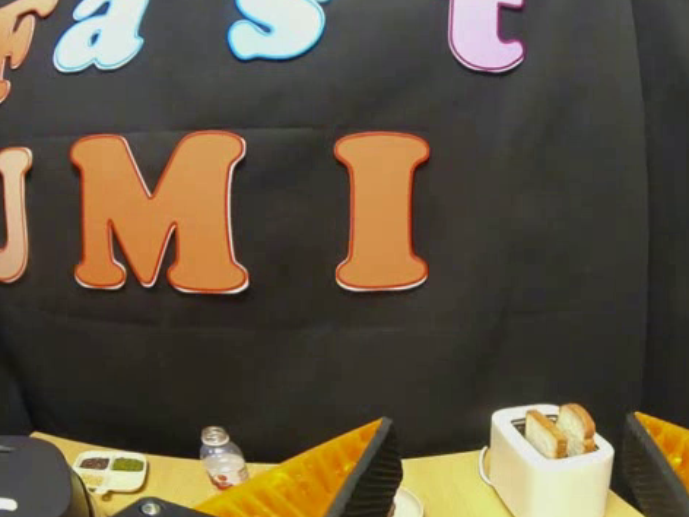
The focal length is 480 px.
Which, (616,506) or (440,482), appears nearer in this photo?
(616,506)

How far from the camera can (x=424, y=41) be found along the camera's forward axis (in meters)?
0.764

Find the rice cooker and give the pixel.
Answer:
(13, 492)

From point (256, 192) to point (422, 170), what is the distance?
292 millimetres

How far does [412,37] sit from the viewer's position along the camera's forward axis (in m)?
0.762

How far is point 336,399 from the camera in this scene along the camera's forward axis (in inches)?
33.29

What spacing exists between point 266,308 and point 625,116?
0.822 m

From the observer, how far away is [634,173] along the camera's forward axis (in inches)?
31.45

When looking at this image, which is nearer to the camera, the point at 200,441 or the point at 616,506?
the point at 616,506

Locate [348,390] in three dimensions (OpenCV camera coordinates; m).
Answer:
(-0.006, 0.274, 0.843)

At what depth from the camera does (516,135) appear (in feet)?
2.581

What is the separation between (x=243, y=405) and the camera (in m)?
0.848

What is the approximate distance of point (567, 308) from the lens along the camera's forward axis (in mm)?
827

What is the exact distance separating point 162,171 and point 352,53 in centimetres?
41.1

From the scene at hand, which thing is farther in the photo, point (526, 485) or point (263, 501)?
point (526, 485)

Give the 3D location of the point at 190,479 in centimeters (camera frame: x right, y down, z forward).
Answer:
(-32.0, 44.9, 74.5)

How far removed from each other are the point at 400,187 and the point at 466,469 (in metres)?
0.566

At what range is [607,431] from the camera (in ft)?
2.836
